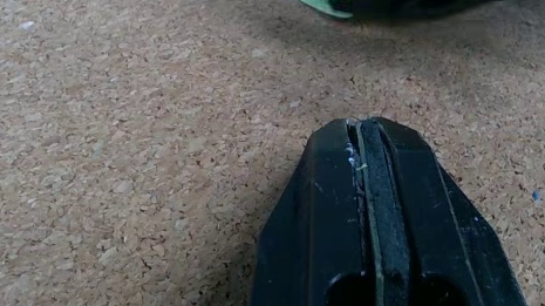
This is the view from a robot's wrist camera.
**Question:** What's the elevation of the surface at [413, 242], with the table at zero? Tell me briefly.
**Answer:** Measured up from the table, the surface at [413, 242] is at 3.4 centimetres.

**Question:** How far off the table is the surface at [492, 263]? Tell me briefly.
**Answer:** The surface at [492, 263] is 3.2 centimetres above the table.

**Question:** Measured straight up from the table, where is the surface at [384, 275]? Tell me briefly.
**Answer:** The surface at [384, 275] is 3.4 centimetres above the table.

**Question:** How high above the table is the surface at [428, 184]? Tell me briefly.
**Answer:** Relative to the table, the height of the surface at [428, 184] is 3.2 centimetres.

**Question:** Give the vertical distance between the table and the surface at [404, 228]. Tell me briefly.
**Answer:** Relative to the table, the height of the surface at [404, 228] is 3.3 centimetres.

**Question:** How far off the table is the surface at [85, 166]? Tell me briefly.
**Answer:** Measured up from the table, the surface at [85, 166] is at 0.0 centimetres.

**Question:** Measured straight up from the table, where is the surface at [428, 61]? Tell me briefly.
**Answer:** Measured up from the table, the surface at [428, 61] is at 0.0 centimetres.

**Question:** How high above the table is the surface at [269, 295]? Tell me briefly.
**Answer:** The surface at [269, 295] is 3.1 centimetres above the table.

